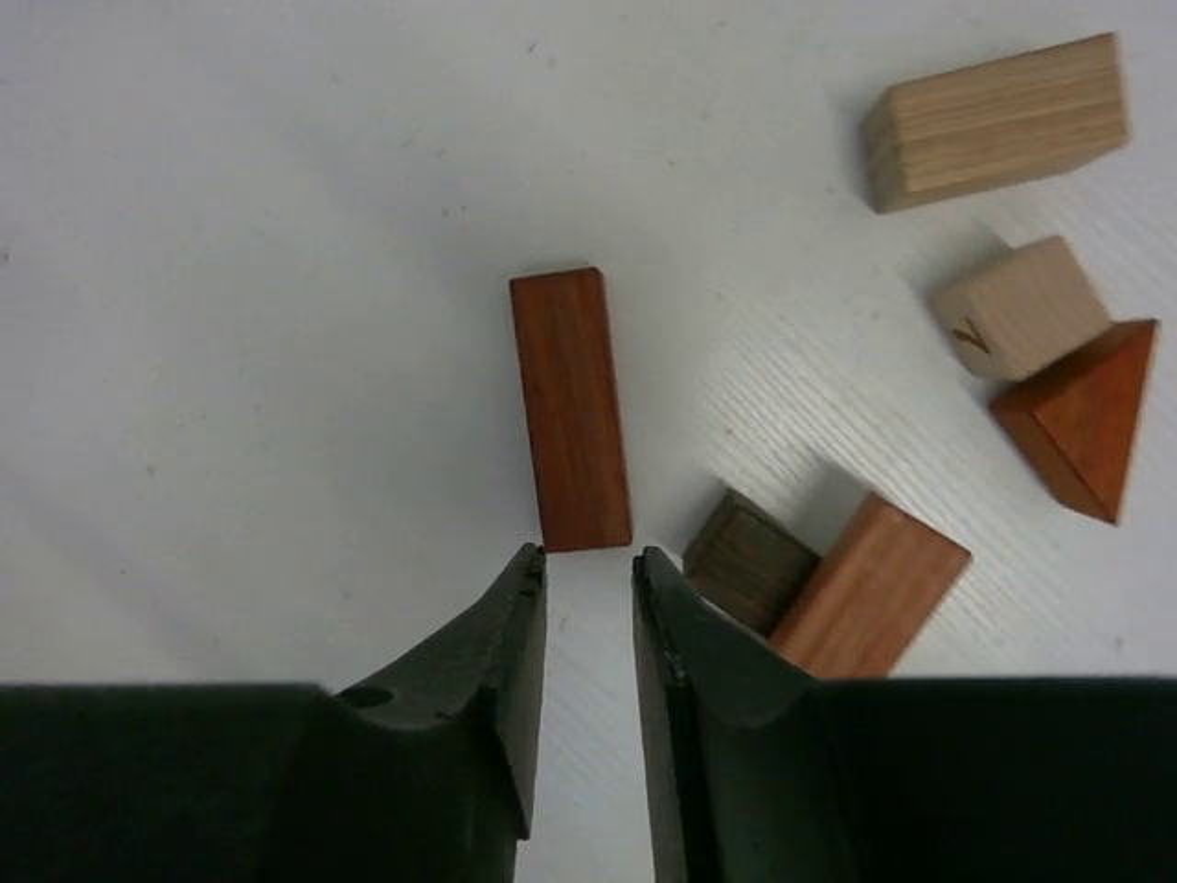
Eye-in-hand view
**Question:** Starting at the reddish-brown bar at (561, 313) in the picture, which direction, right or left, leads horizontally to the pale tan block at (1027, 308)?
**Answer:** right

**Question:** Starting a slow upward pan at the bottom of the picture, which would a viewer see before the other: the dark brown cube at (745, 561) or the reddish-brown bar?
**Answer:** the dark brown cube

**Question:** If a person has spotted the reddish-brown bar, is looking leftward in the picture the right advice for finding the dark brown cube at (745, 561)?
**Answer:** no

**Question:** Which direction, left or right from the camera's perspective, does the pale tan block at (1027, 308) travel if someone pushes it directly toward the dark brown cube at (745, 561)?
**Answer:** left

